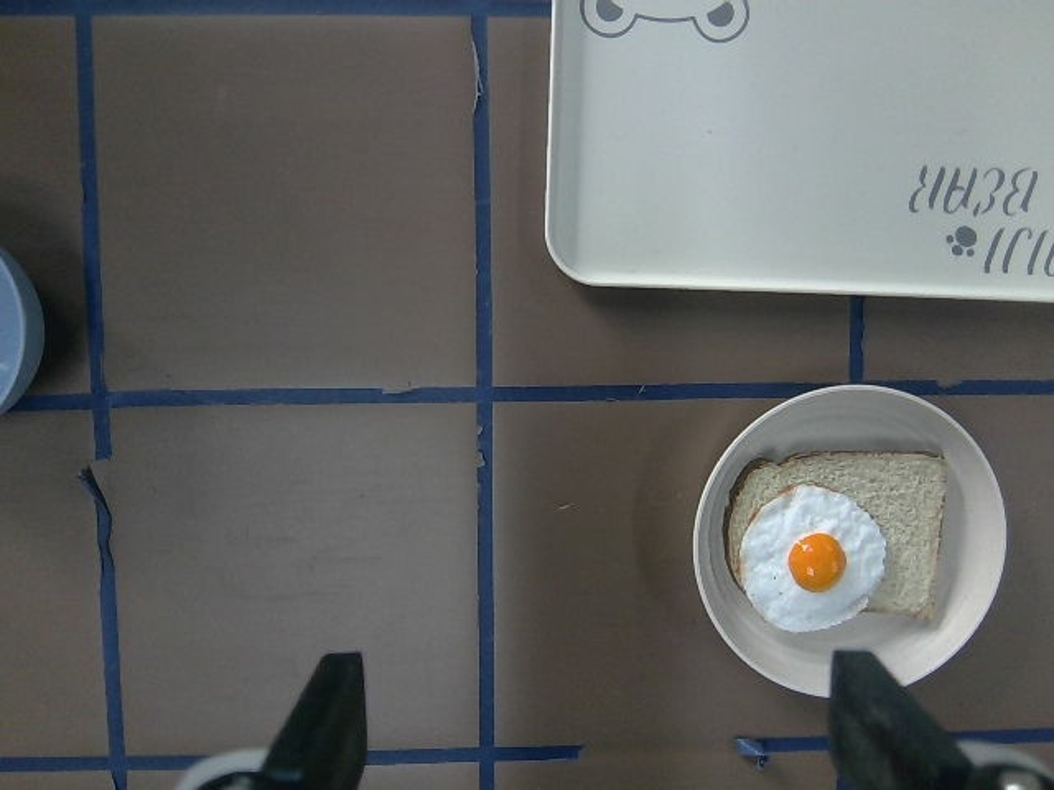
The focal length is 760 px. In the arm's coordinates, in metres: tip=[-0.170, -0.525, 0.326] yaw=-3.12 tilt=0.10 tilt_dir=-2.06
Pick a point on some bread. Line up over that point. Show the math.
Bread: pixel (898, 486)
Spot straight below the gripper: (531, 472)
Offset right in the image: about 0.232 m
Offset up in the image: about -0.013 m
Image right, in the arm's axes = (cos(yaw), sin(yaw)) = (cos(-3.12), sin(-3.12)) = (-1.000, -0.022)
Image up, in the arm's axes = (-sin(yaw), cos(yaw)) = (0.022, -1.000)
Move = offset right * image right + offset up * image up = 0.232 * (-1.000, -0.022) + (-0.013) * (0.022, -1.000) = (-0.232, 0.008) m
New position = tip + move = (-0.170, -0.525) + (-0.232, 0.008) = (-0.402, -0.517) m
Length of the move = sqrt((-0.232)^2 + 0.008^2) = 0.232 m
Lined up before moving (within 0.02 m)? 0.232 >= 0.02, so no
